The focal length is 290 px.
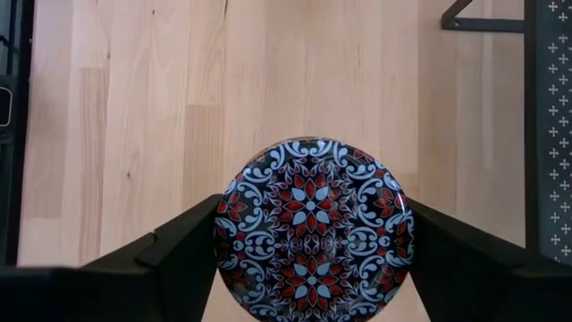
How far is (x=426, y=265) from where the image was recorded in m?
0.084

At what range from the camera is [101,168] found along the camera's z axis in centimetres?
33.6

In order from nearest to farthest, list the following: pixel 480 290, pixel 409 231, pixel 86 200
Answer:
1. pixel 480 290
2. pixel 409 231
3. pixel 86 200

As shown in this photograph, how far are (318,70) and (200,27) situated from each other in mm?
151

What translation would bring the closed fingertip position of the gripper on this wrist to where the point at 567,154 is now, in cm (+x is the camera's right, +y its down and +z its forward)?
(19.9, -2.3, 10.4)

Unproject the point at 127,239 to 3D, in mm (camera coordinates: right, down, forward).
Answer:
(-182, 91, 333)

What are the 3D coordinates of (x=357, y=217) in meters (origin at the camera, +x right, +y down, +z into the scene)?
(0.020, 0.016, 0.082)

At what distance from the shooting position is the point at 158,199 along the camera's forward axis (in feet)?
1.103

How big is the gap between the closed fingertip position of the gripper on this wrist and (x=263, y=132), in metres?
0.242

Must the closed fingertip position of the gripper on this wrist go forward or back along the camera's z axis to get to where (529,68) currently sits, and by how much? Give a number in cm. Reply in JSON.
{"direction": "forward", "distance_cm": 11.5}

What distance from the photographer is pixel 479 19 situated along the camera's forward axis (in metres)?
0.356

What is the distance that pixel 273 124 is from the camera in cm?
34.4

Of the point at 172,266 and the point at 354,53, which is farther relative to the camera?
the point at 354,53

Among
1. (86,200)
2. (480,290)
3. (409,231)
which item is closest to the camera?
(480,290)

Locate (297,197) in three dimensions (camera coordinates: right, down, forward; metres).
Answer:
(0.003, 0.010, 0.083)

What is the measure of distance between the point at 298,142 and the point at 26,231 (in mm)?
399

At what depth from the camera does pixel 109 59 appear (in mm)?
342

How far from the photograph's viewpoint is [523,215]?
351mm

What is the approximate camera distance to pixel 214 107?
13.50 inches

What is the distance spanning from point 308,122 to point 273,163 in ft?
0.880

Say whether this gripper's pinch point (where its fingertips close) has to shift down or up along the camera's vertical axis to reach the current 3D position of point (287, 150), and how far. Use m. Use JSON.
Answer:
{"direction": "up", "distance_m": 0.021}

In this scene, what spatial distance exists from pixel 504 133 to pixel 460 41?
0.126m

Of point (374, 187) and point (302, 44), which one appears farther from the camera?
point (302, 44)

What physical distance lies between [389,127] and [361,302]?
29.6 centimetres

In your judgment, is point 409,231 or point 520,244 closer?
point 409,231

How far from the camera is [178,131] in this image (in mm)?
341

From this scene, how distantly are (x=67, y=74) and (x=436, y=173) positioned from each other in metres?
0.456
